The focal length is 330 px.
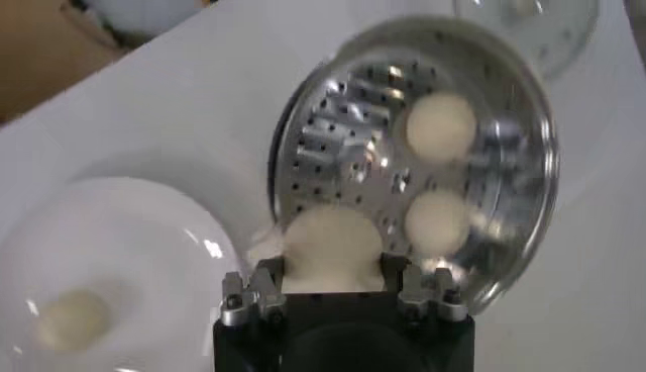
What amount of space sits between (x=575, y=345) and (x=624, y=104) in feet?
1.615

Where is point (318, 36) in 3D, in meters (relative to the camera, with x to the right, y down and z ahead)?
(-0.010, -0.226, 0.484)

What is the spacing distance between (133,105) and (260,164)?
184mm

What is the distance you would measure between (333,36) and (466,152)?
0.859 ft

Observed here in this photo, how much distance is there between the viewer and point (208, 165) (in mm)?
471

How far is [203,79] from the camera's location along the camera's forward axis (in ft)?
1.493

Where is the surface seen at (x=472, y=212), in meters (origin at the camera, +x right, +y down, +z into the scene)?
(0.177, 0.025, 0.399)

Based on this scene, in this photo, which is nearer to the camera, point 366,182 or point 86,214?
point 366,182

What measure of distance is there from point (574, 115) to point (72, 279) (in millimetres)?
866

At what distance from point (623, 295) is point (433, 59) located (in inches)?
28.20

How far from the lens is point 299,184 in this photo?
363 millimetres

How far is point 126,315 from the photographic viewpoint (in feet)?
1.540

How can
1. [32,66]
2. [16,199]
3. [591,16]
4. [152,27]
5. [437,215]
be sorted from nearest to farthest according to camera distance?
[437,215], [16,199], [591,16], [152,27], [32,66]

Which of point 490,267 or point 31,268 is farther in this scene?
point 31,268

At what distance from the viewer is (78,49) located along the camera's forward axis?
1022mm

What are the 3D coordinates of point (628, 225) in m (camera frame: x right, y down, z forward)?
(0.627, 0.070, 0.682)

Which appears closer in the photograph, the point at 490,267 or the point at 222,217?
the point at 490,267

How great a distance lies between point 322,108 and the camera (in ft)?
1.176

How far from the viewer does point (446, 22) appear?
30.4 centimetres

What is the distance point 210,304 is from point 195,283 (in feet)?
0.128

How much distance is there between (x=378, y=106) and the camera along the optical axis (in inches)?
14.66

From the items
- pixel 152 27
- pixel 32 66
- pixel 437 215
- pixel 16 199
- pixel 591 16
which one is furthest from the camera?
pixel 32 66

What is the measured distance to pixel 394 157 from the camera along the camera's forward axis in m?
0.378
